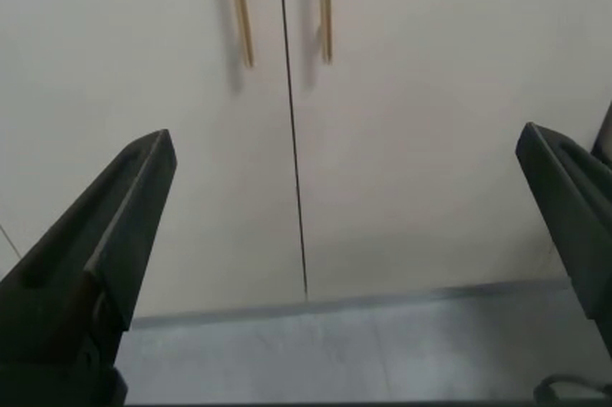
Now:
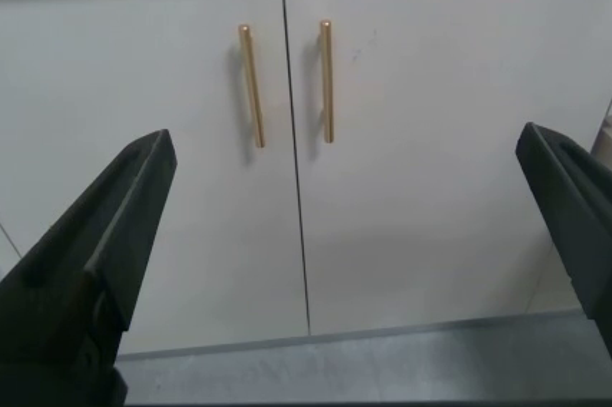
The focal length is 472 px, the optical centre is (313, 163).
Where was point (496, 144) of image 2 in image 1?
[512, 72]
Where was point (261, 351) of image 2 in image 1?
[255, 321]
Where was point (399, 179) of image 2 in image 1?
[404, 113]
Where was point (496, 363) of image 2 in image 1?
[507, 333]
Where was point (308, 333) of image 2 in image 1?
[306, 298]
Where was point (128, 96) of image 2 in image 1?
[99, 2]
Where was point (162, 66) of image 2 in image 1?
out of view
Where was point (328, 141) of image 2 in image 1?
[327, 63]
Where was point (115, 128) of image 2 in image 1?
[86, 42]
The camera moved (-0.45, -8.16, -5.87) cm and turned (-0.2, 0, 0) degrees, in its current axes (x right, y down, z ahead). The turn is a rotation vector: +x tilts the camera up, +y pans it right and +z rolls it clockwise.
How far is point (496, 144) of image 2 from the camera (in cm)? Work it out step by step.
In image 1: (512, 72)
Lens distortion: small
Without the rotation = (512, 72) rotated by (0.2, 0, 0) degrees = (512, 70)
Shift in y = 70 - 144 = -74 px
Pixels from centre = 70 - 163 = -93 px
Depth = (focal length × move down - pixels from centre × move ahead) / shift = (472 × (-8.16) - (-93) × (-5.87)) / (-74) = (-3851.52 - 545.91) / (-74) = -4397.43 / (-74) = 59.4 cm
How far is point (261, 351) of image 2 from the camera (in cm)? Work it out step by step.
In image 1: (255, 321)
Lens distortion: small
Without the rotation = (255, 321) rotated by (0.2, 0, 0) degrees = (255, 319)
Shift in y = 319 - 351 = -32 px
Pixels from centre = 319 - 163 = 156 px
Depth = (focal length × move down - pixels from centre × move ahead) / shift = (472 × (-8.16) - 156 × (-5.87)) / (-32) = (-3851.52 - (-915.72)) / (-32) = -2935.8 / (-32) = 91.7 cm
